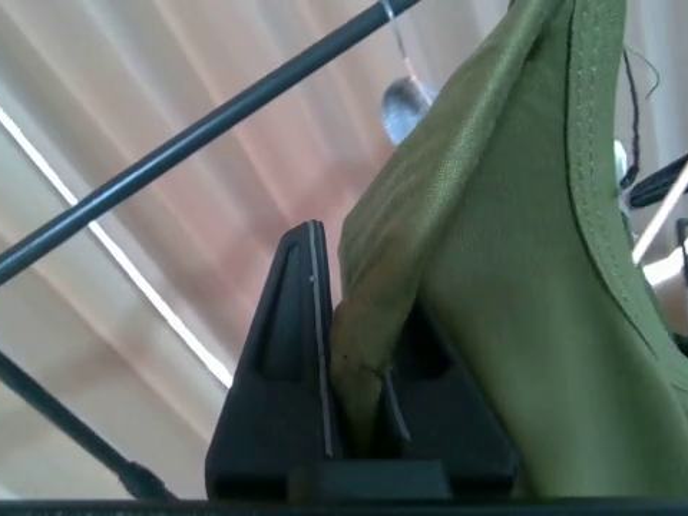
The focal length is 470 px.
estimated 3D distance, the point at (69, 488) to the point at (48, 134): 0.625 meters
estimated 3D distance, the point at (244, 103) to the point at (318, 25): 0.343 meters
estimated 3D distance, the point at (56, 68) to the point at (166, 63): 0.139 meters
sensor-to-point at (48, 134) distance: 0.572 meters
